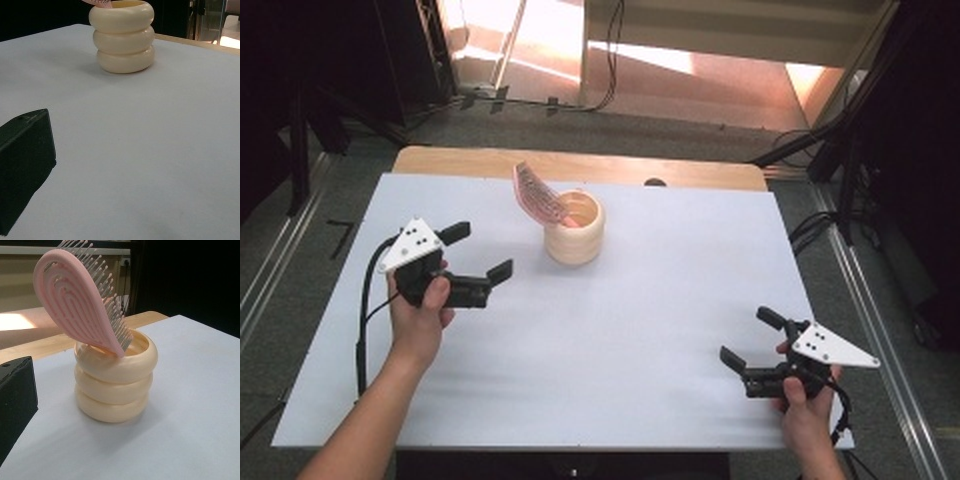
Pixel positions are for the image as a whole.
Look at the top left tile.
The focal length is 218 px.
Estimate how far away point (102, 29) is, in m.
0.324
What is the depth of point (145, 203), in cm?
16.6
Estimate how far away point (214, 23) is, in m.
1.888
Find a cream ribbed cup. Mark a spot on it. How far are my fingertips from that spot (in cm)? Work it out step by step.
Where the fingertips would meet: at (162, 132), depth ≈ 11.2 cm
Cream ribbed cup: at (122, 36), depth ≈ 32.7 cm
Forward = object depth − fingertip depth = 32.7 − 11.2 = 21.5 cm
Right of the fingertips ≈ -4.4 cm
Down from the fingertips ≈ -13.2 cm
Straight-line distance = √(forward² + right² + down²) = √(21.5² + (-4.4)² + (-13.2)²) = 25.6 cm
